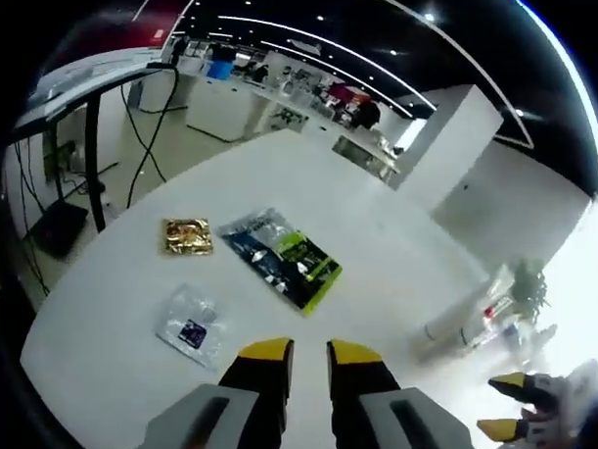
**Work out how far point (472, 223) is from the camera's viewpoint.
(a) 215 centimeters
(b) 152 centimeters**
a

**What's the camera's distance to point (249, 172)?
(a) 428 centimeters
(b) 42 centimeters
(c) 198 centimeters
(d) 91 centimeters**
b

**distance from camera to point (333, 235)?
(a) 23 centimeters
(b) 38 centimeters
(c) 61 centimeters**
b

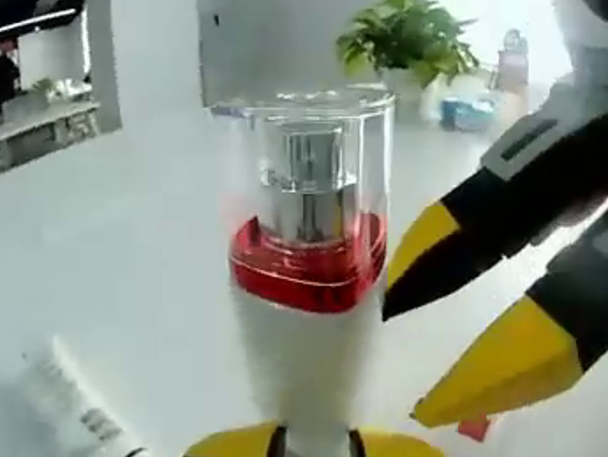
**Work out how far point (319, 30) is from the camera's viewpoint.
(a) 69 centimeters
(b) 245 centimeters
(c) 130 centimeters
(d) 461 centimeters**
b

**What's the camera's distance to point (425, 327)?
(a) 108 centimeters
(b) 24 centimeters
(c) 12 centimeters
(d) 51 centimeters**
b

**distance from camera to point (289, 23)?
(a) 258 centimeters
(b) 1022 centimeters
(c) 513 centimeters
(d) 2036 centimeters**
a

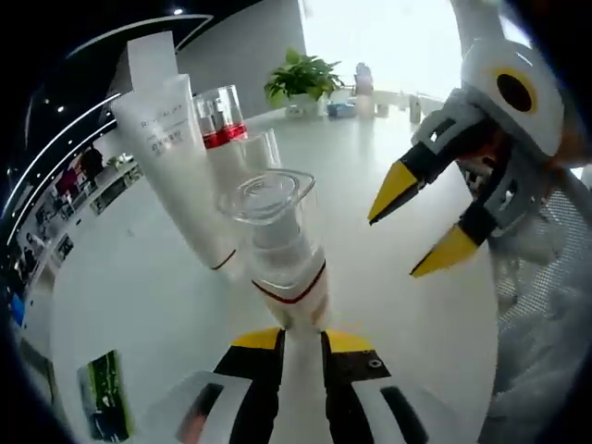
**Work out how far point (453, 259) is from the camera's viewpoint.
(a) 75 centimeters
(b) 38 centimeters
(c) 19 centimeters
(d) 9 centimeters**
d

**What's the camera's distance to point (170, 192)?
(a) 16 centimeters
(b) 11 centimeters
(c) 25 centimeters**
b

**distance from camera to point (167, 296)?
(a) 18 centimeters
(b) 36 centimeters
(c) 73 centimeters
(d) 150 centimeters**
a

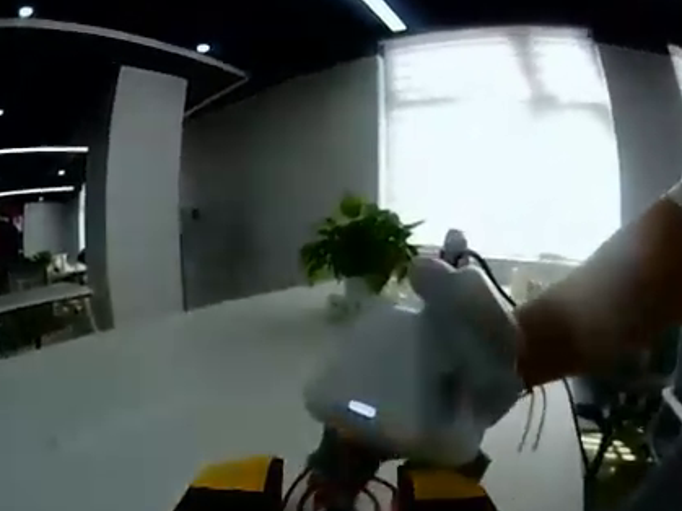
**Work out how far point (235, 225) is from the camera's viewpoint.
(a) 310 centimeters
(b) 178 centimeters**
a

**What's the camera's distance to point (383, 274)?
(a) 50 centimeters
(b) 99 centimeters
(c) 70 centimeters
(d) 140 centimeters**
b

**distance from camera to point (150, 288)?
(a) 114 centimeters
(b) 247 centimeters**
b

